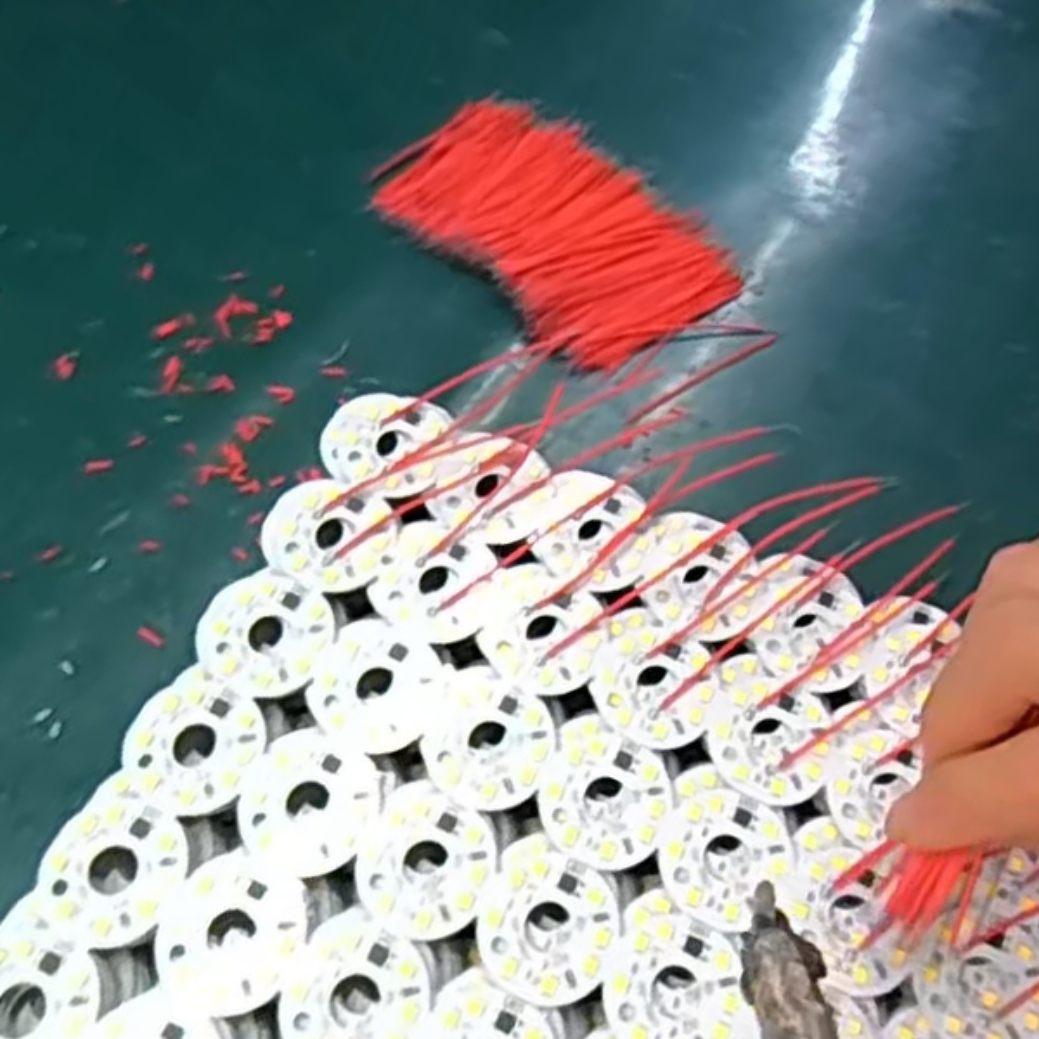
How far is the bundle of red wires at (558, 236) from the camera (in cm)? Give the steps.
Endpoints: (434, 131), (677, 335)
Actual size ≈ 10.7 cm
Size in pixels = √((677 − 434)² + (335 − 131)²) = 317 px
Focal length ≈ 1170 px
Depth = focal length × actual size ÷ size in pixels = 1170 × 10.7 ÷ 317 = 39.5 cm
